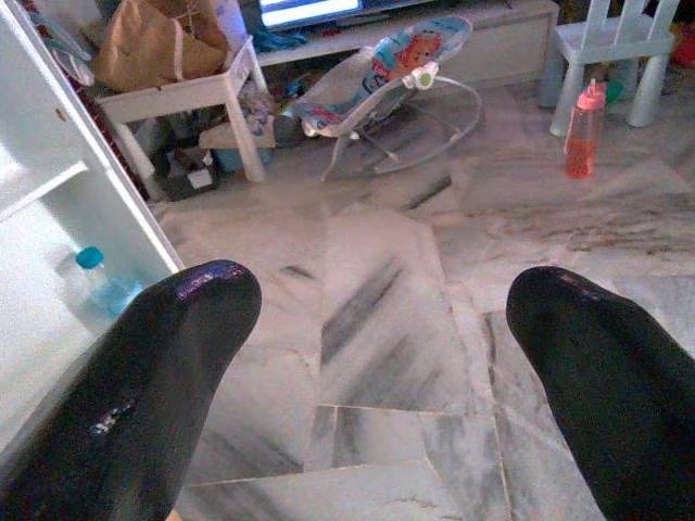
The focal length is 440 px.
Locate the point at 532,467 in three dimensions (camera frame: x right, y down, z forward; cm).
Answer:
(31.9, 36.5, 77.5)

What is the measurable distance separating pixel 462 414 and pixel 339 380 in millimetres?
263

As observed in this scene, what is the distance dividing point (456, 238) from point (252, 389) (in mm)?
665

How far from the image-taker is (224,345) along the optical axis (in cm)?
8.9

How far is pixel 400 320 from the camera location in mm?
1045

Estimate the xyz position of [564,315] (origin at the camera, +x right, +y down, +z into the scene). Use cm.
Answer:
(4.1, 1.1, 8.5)

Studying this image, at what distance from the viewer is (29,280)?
534mm

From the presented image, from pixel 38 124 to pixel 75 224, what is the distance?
0.422ft

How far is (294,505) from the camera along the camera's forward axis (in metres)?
0.79

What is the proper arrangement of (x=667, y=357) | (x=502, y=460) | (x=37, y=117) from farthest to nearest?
(x=502, y=460) → (x=37, y=117) → (x=667, y=357)

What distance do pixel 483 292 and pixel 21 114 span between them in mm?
927

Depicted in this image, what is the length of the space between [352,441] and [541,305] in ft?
2.75

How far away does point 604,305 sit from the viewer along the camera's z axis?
0.08m

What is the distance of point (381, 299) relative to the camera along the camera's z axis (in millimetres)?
1108

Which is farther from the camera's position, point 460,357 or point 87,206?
point 460,357

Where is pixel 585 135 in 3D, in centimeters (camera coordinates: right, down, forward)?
(67.4, -35.9, 126.5)

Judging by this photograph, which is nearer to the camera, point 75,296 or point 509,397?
point 75,296

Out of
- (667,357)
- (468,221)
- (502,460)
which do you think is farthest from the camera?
(468,221)

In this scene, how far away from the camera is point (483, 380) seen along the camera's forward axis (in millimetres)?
901

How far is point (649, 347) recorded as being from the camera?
0.215 feet

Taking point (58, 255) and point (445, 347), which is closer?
point (58, 255)

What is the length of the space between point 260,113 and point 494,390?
1.28 m

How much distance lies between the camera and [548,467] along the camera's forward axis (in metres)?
0.77
